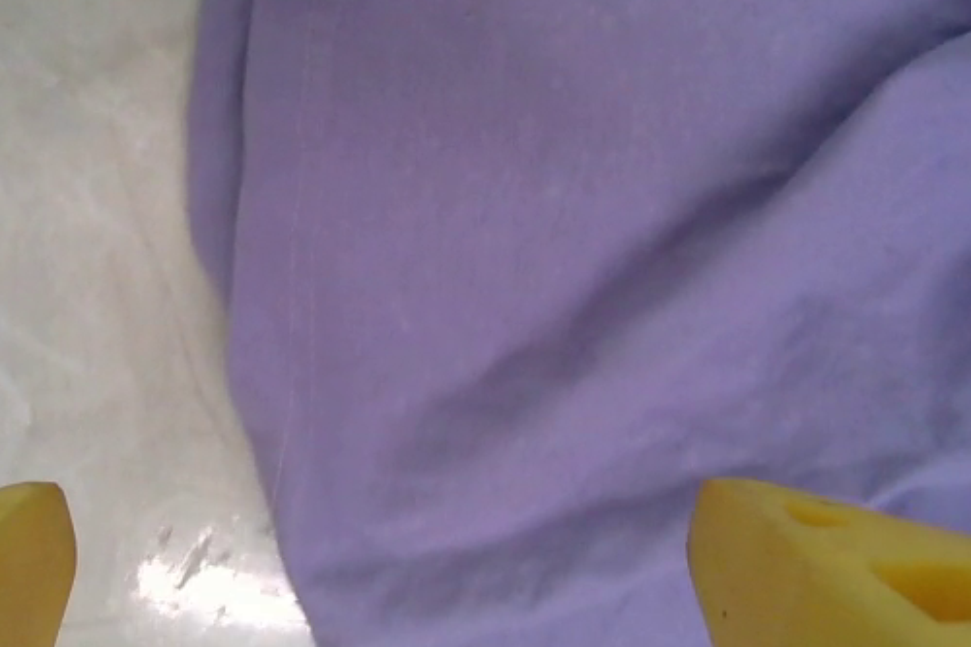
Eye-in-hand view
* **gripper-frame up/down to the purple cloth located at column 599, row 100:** up 1.5 centimeters
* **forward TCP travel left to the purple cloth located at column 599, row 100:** 13.0 centimeters
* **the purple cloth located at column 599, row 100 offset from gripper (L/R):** right 6.0 centimeters
